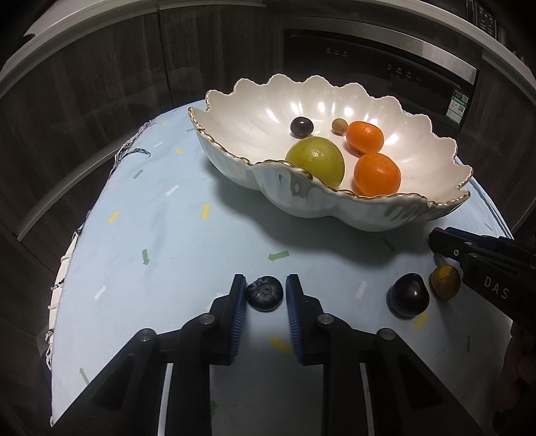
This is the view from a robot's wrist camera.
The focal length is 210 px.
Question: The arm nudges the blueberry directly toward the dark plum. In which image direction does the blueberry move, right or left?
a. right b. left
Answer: a.

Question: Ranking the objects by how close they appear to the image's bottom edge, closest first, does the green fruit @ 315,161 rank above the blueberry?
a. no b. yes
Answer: a.

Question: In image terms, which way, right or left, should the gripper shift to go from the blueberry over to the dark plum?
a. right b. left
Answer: a.

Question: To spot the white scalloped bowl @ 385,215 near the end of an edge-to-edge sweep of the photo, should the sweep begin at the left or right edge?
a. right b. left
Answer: b.

